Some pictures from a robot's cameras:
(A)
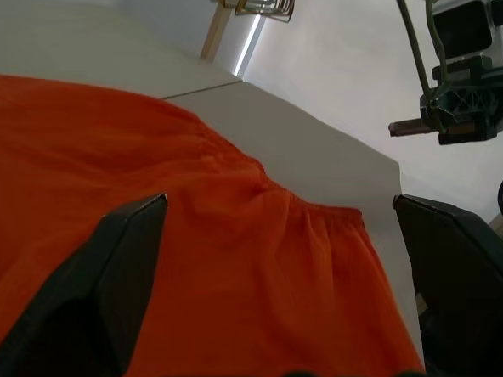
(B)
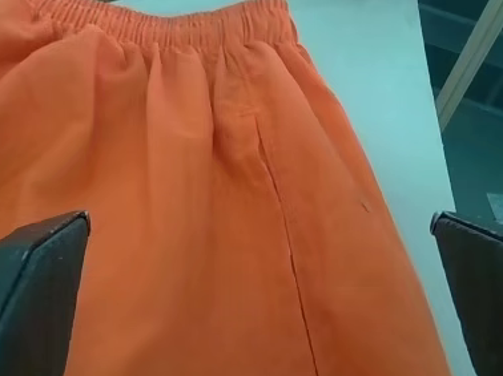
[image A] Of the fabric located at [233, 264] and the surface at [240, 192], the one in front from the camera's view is the fabric located at [233, 264].
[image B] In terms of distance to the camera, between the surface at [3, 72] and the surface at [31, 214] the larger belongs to the surface at [3, 72].
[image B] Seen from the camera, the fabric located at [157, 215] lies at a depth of 0.170 metres.
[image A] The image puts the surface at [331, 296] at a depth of 0.235 metres.
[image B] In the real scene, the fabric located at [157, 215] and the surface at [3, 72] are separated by 0.099 metres, point to point.
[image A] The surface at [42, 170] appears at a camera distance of 0.232 metres.
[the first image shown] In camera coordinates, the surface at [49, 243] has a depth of 0.179 metres.
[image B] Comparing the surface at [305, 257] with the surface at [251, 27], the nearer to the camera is the surface at [305, 257].
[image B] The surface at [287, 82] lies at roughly 0.212 metres from the camera.
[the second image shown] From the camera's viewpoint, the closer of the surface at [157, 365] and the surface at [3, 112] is the surface at [157, 365].
